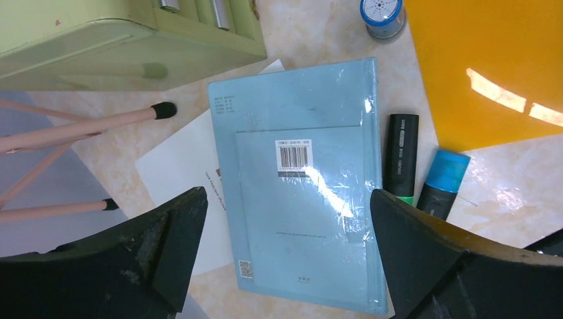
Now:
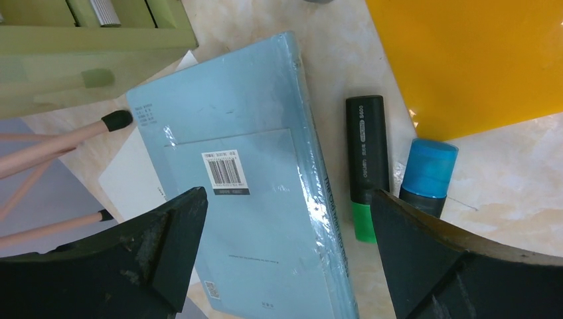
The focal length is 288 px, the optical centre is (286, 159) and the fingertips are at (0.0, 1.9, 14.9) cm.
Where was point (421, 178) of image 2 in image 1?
[443, 177]
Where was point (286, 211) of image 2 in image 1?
[343, 192]
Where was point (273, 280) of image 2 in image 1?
[315, 254]
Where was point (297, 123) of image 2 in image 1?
[369, 123]
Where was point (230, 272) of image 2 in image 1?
[273, 249]
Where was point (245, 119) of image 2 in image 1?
[325, 116]
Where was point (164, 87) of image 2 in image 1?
[252, 84]
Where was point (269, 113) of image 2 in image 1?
[347, 113]
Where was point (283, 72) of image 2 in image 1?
[365, 86]
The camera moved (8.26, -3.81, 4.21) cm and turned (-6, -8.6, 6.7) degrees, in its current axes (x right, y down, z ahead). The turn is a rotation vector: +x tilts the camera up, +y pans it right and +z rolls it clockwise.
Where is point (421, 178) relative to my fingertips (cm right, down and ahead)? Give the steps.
Same point in image 1: (443, 177)
Lens distortion: small
Corrected for the turn = (443, 177) rotated by (6, 8.6, -6.7) degrees = (504, 124)
Parallax in x = 504 - 421 = 83 px
Pixels from centre = 504 - 286 = 218 px
Depth = (focal length * move right - pixels from centre * move ahead) / parallax = (288 * 8.26 - 218 * 4.21) / 83 = (2378.88 - 917.78) / 83 = 1461.1 / 83 = 17.6 cm
Right of the camera ≈ 8.4 cm
Down from the camera ≈ 1.2 cm
From the fingertips = (right, down, depth) - fingertips = (8.4, 1.2, 17.6) - (0.0, 1.9, 14.9) = (8.4, -0.7, 2.7) cm
If I closed now, would that point be between the fingertips? no
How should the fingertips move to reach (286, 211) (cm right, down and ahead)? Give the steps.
Same point in image 1: (343, 192)
Lens distortion: small
Corrected for the turn = (343, 192) rotated by (6, 8.6, -6.7) degrees = (391, 153)
Parallax in x = 391 - 286 = 105 px
Pixels from centre = 391 - 286 = 105 px
Depth = (focal length * move right - pixels from centre * move ahead) / parallax = (288 * 8.26 - 105 * 4.21) / 105 = (2378.88 - 442.05) / 105 = 1936.83 / 105 = 18.4 cm
Right of the camera = (x - centre x) * depth / focal length = (286 - 286) * 18.4 / 288 = 0.0 cm
Down from the camera = (y - centre y) * depth / focal length = (211 - 159) * 18.4 / 288 = 3.3 cm
From the fingertips = (right, down, depth) - fingertips = (0.0, 3.3, 18.4) - (0.0, 1.9, 14.9) = (0.0, 1.4, 3.5) cm
If I closed now, would that point be between the fingertips? no
